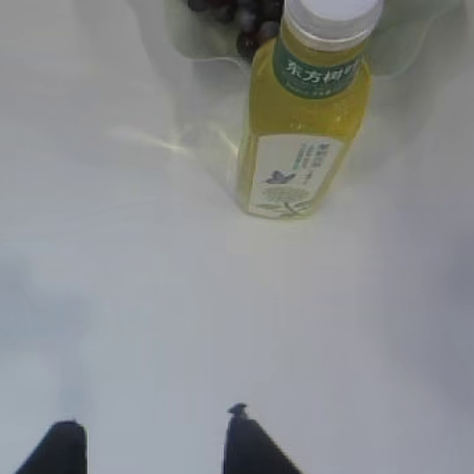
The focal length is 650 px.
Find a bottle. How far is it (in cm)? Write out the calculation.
Pixel: (310, 80)
Edges: (249, 97), (362, 115)
Size in pixels = √((362 − 249)² + (115 − 97)²) = 114 px
Actual size ≈ 5.8 cm
Distance = focal length × actual size ÷ size in pixels = 650 × 5.8 ÷ 114 = 33.1 cm
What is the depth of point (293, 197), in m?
0.42
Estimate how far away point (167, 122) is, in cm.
48.6
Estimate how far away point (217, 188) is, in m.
0.47
